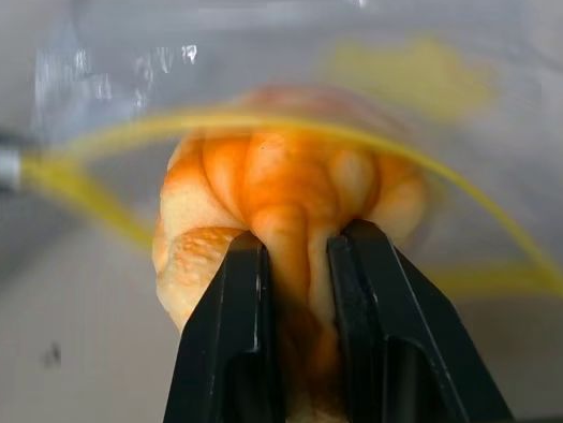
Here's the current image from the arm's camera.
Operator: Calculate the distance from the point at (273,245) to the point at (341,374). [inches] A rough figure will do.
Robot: 1 inch.
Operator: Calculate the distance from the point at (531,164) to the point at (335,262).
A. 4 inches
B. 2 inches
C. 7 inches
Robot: A
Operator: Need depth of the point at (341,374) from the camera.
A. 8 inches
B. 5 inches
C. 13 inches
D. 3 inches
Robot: D
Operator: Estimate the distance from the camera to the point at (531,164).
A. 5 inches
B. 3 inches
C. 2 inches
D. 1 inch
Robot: A
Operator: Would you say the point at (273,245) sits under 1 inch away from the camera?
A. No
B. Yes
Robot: A
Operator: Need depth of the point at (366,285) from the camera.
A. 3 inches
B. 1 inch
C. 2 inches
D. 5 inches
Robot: A
